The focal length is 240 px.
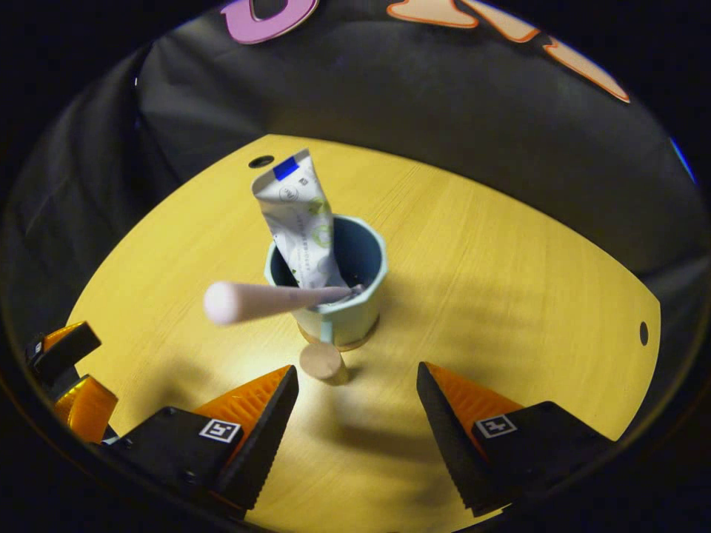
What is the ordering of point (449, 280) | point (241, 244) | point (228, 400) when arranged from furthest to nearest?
point (241, 244) → point (449, 280) → point (228, 400)

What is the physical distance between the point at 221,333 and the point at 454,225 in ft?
1.237

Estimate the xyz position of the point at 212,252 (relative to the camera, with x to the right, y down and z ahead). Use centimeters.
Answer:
(-22.4, -2.7, 32.7)

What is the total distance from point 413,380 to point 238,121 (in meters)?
0.756

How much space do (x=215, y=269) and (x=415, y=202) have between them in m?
0.340

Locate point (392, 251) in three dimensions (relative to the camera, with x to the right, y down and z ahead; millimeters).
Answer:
(50, -23, 320)

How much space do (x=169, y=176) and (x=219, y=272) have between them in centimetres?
68.2

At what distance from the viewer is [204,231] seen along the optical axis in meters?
0.357

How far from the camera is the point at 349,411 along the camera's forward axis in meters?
0.200

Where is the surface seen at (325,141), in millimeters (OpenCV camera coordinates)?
(-77, -364, 532)

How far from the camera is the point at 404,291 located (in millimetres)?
282

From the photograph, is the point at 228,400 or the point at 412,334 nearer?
the point at 228,400

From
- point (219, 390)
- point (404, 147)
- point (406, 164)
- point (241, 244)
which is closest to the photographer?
point (219, 390)

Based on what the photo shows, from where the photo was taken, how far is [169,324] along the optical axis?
254 mm

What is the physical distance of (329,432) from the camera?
7.31 inches

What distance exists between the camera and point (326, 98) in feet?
1.153

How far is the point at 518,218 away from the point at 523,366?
0.300m

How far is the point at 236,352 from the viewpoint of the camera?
238mm

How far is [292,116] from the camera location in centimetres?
43.1

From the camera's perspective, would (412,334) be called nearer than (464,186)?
Yes

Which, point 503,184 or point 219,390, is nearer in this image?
point 219,390

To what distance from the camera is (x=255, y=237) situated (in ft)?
1.118

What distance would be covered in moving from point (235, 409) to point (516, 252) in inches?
15.86
